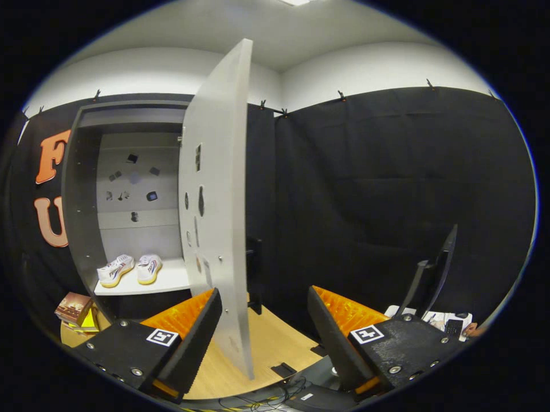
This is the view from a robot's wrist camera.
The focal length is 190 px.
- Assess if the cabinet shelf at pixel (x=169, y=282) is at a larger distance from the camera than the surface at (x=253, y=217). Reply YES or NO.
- NO
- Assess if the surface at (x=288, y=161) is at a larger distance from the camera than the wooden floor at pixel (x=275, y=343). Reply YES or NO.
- YES
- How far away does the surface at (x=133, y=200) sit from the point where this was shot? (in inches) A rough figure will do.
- 23 in
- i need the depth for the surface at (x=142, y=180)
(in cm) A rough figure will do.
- 61 cm
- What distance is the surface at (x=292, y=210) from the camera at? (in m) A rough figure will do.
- 1.19 m
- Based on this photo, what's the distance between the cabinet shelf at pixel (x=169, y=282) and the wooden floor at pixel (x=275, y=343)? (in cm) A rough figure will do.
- 48 cm
